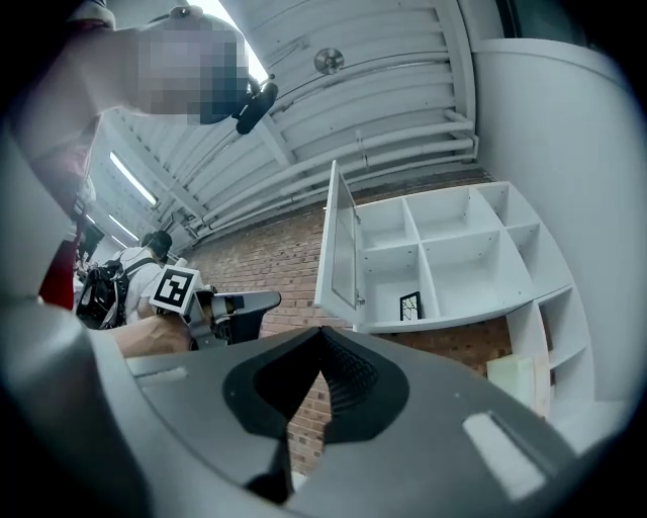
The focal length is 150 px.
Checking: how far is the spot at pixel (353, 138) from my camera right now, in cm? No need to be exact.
It's roughly 130 cm from the lens.

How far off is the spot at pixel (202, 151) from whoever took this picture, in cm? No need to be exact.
Depth: 139 cm.

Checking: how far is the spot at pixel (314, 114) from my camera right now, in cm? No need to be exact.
Roughly 114 cm.

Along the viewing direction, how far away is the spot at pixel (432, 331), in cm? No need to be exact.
Roughly 61 cm from the viewpoint.

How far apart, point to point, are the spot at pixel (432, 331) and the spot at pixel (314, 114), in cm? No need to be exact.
They're about 189 cm apart.

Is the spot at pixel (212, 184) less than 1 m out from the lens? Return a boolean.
false

